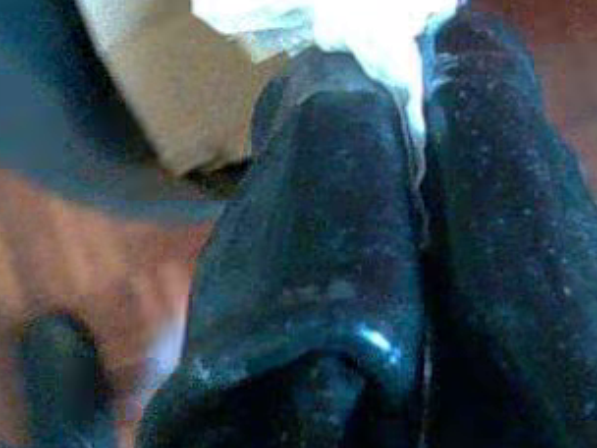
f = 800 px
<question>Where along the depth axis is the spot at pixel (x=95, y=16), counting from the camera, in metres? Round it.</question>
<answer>0.53 m</answer>
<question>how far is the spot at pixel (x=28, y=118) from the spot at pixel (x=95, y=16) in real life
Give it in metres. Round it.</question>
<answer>0.10 m</answer>
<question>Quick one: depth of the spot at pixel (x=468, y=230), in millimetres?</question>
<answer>61 mm</answer>
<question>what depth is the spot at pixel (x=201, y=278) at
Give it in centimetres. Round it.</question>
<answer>6 cm</answer>
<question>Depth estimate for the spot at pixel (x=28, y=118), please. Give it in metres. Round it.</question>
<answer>0.47 m</answer>
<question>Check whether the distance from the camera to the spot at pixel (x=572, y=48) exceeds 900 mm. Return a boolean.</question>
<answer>false</answer>
